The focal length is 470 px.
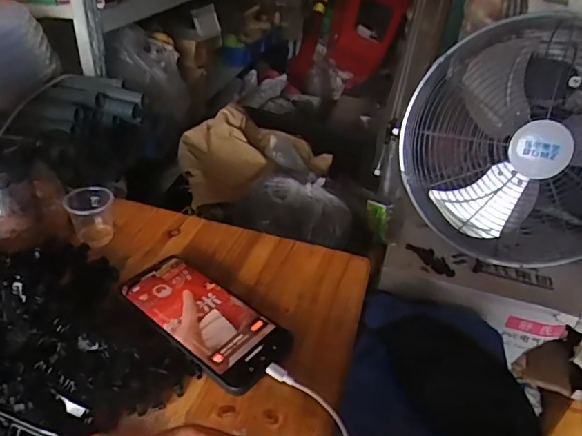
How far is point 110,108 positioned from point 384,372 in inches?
28.76

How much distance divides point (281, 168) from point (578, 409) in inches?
33.08

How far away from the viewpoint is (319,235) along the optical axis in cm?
89.4

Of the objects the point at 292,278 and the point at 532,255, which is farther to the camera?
the point at 532,255

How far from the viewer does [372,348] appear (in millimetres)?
694

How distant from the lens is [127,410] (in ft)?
1.17

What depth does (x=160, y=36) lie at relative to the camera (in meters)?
1.45

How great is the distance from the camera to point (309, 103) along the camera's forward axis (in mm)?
2491

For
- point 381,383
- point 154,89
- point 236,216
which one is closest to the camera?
point 381,383

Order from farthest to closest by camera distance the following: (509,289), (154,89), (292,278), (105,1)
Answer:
(154,89) → (105,1) → (509,289) → (292,278)

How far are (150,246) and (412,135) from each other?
0.54m

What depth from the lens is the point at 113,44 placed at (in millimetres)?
1251

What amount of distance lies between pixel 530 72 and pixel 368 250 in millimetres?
410

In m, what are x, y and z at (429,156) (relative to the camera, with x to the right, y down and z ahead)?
(0.278, -0.123, 0.959)

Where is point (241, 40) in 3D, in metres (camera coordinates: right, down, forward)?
(-0.227, -0.809, 2.153)

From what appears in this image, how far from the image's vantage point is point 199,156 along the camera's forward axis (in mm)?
1082

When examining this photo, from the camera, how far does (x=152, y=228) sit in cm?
55.6

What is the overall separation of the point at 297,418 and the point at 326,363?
2.22 inches

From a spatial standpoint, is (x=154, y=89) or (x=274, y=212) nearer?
(x=274, y=212)

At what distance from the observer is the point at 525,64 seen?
76.4cm

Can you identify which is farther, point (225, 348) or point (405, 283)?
point (405, 283)

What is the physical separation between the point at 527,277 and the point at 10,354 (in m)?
0.85

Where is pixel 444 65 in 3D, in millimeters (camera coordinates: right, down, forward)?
(249, -247, 776)
